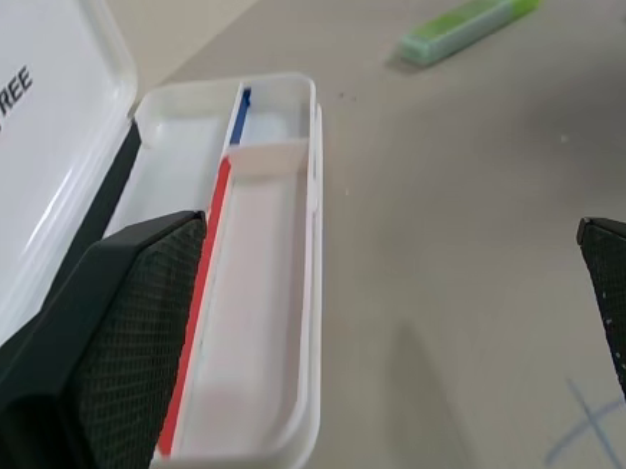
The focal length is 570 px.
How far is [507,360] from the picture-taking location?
0.586ft

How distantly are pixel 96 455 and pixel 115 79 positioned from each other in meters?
0.24

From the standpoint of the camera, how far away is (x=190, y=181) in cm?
26.9

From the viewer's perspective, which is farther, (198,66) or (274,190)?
(198,66)

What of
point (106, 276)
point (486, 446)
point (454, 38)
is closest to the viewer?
point (106, 276)

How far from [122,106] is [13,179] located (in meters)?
0.08

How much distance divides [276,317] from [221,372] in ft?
0.09

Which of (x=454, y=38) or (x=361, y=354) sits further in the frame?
(x=454, y=38)

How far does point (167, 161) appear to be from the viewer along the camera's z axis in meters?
0.28

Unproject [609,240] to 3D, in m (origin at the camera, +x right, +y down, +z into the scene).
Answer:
(0.049, 0.001, 0.091)

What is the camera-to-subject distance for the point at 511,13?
34.8 cm

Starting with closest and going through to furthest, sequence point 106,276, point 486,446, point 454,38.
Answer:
point 106,276
point 486,446
point 454,38

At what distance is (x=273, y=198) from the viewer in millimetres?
250

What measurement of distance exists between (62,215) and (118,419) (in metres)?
0.17

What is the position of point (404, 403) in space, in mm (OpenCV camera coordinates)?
(28, 51, 174)

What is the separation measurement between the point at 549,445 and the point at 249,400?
8.7 cm

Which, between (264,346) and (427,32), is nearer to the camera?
(264,346)

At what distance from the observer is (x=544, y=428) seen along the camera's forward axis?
0.16 metres

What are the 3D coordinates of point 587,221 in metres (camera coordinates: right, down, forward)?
(0.050, -0.002, 0.100)

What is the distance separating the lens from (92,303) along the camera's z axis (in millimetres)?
68

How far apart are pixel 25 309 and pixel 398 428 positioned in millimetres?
125

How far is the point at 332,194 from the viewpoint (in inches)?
10.03

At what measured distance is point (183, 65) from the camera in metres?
0.36
